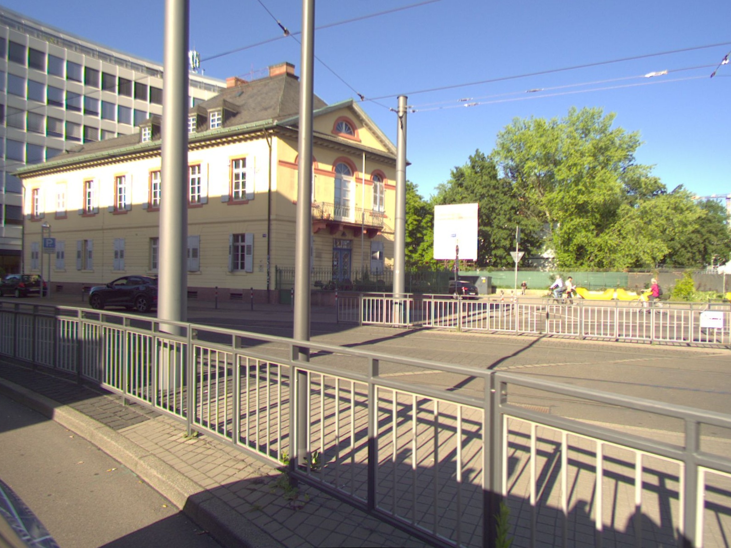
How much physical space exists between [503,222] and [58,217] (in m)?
44.0

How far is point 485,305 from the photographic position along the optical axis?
1142 centimetres

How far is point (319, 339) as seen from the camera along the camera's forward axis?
1087 cm

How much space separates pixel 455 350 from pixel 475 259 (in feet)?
139

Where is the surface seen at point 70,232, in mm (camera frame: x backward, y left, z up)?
(-32726, 21137, 2913)

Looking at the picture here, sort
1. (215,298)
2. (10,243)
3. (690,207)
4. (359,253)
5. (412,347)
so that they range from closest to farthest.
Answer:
(412,347) → (215,298) → (359,253) → (10,243) → (690,207)

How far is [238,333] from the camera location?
39.4ft

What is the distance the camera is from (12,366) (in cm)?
705

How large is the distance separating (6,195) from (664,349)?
5634 centimetres

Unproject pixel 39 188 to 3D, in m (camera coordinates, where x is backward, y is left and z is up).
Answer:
(-34.95, 24.94, 6.33)

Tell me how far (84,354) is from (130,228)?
2342 centimetres

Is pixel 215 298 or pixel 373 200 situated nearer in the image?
pixel 215 298

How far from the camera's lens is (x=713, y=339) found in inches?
457

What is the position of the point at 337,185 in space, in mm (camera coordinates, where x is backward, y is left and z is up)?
(-26831, 1655, 5060)

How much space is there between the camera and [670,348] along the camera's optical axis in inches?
389

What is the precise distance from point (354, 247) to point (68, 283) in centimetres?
2142

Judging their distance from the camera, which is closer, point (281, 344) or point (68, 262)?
point (281, 344)

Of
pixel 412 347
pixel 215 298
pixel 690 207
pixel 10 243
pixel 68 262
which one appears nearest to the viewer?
pixel 412 347

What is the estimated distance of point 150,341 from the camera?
10344mm

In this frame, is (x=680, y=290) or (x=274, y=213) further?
(x=680, y=290)

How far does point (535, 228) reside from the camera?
55100 millimetres

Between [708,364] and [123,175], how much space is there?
1259 inches

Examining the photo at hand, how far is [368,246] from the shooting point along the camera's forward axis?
28.2 m
